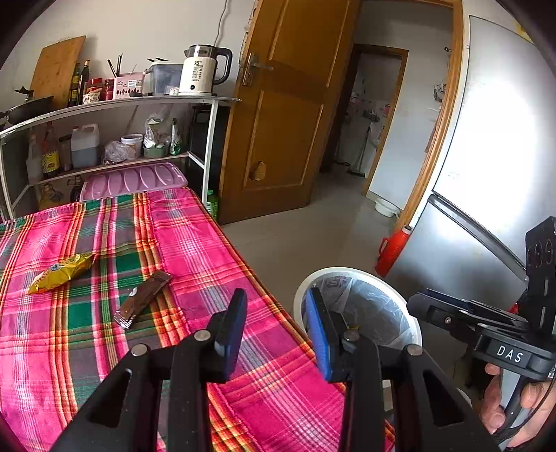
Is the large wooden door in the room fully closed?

No, the wooden door is standing open.

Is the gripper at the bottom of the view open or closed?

The gripper is open.

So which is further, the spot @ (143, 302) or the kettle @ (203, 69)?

the kettle

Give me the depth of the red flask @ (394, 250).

about 1.064 m

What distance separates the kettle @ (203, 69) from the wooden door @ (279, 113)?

about 0.533 m

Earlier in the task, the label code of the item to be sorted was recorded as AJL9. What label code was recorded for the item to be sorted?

The code was AJL9.

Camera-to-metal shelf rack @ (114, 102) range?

about 0.504 m

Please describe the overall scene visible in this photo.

The photo shows a room with a table covered by a bright pink and green plaid cloth, on which two small packets or wrapped items rest. Behind it are shelves holding a kettle, bottles and other household goods, next to an open wooden door. A white bin with a liner stands on the floor beside the table, and black gripper parts and a person's hand are visible at the edges.

